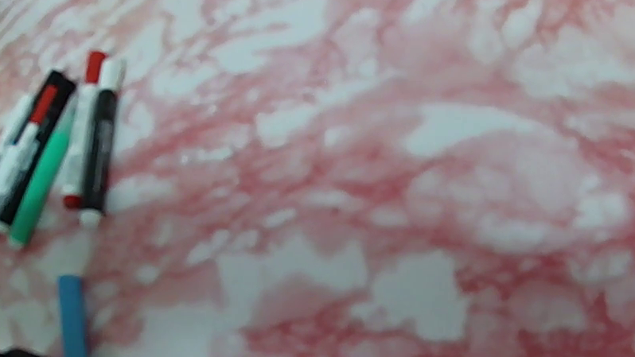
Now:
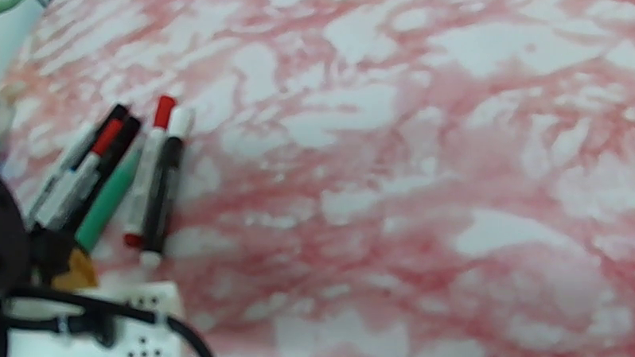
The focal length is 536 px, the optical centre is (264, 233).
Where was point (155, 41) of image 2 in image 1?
[87, 4]
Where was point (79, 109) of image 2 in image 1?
[19, 85]
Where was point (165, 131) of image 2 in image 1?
[96, 86]
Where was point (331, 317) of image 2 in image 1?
[277, 247]
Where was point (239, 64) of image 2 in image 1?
[167, 6]
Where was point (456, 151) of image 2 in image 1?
[396, 49]
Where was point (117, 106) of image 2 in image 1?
[52, 72]
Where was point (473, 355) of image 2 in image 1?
[442, 268]
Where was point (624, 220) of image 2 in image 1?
[598, 96]
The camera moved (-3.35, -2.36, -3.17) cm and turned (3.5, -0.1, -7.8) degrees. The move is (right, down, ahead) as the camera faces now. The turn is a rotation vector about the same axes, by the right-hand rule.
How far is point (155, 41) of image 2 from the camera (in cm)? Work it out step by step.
Match in image 1: (87, 4)
Lens distortion: too large to triangulate
Depth by eye ≈ 54.0 cm
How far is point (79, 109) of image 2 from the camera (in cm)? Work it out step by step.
Match in image 1: (19, 85)
Lens distortion: too large to triangulate
Depth by eye ≈ 54.6 cm
